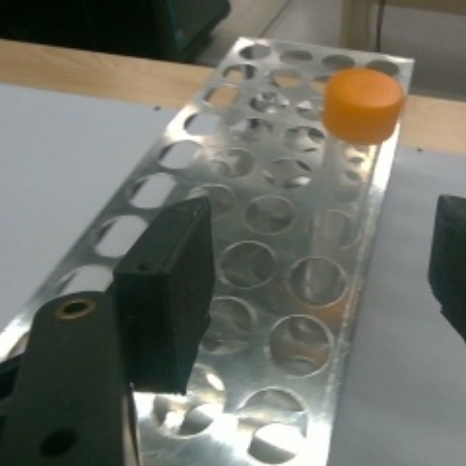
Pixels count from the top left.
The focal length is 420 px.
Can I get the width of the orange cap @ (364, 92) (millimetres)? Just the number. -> 19
